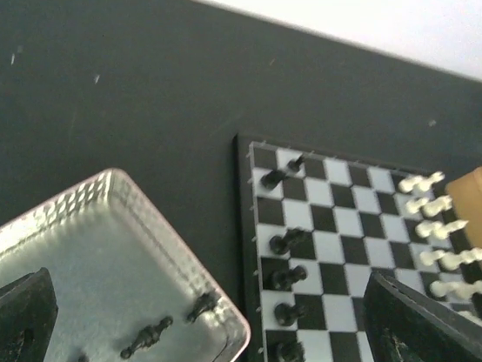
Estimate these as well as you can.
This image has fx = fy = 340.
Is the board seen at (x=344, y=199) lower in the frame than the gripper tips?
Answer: No.
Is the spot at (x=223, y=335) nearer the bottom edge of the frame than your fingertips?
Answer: Yes.
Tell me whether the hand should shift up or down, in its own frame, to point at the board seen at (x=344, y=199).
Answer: Down.
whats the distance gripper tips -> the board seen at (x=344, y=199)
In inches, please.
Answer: About 12.9 inches.
